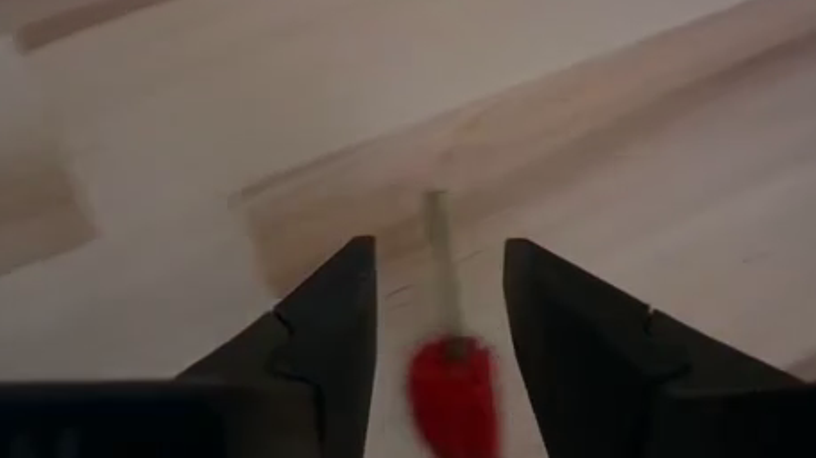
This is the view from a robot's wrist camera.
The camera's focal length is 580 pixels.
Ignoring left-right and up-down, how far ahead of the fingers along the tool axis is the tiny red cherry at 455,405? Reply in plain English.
The approach depth from the fingertips to the tiny red cherry at 455,405 is about 0.7 centimeters.
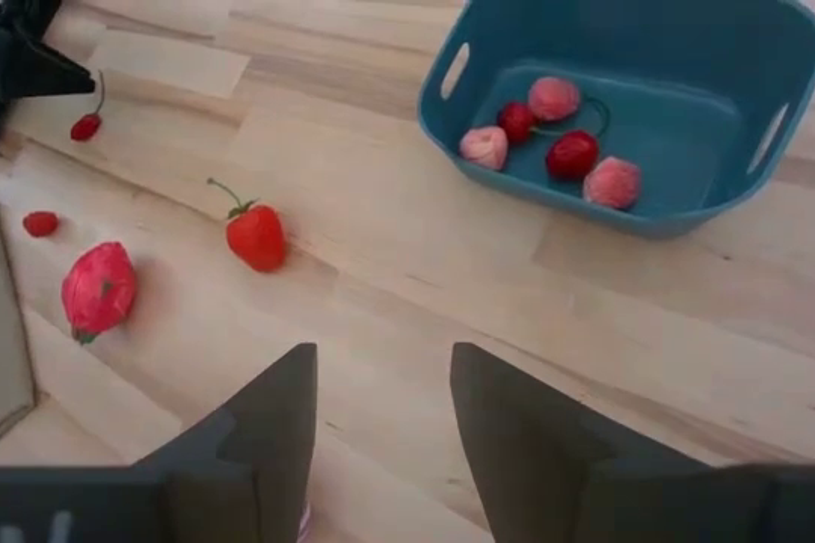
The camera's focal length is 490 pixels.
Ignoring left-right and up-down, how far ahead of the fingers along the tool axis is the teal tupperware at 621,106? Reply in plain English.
The approach depth from the fingertips to the teal tupperware at 621,106 is about 19.1 centimeters.
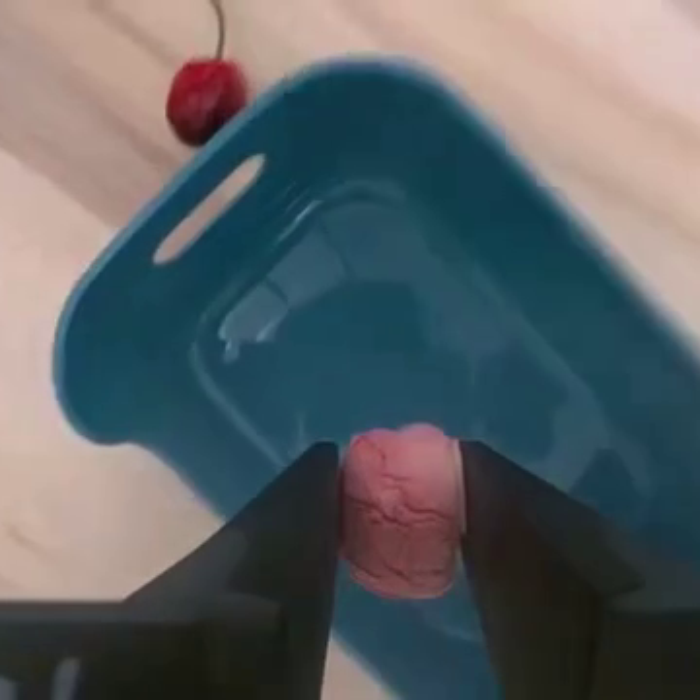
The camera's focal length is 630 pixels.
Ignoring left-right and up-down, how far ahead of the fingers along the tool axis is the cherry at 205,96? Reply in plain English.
The approach depth from the fingertips to the cherry at 205,96 is about 8.3 centimeters.
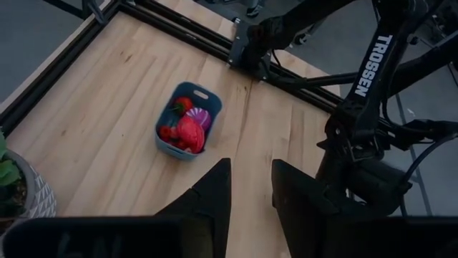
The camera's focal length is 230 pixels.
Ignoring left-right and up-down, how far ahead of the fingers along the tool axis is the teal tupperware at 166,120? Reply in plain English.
The approach depth from the fingertips to the teal tupperware at 166,120 is about 35.7 centimeters.
